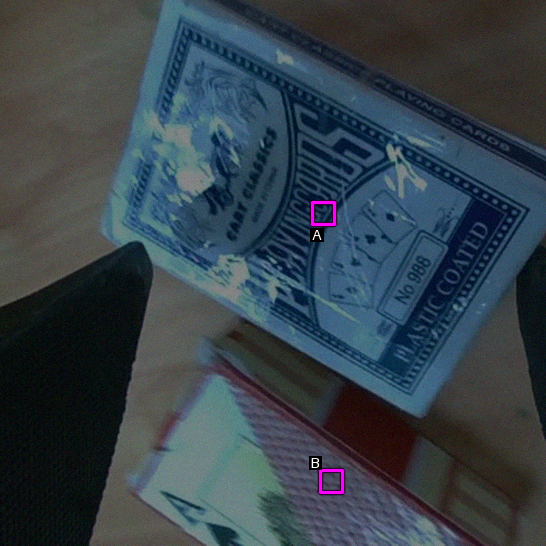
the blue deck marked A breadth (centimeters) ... 8.7
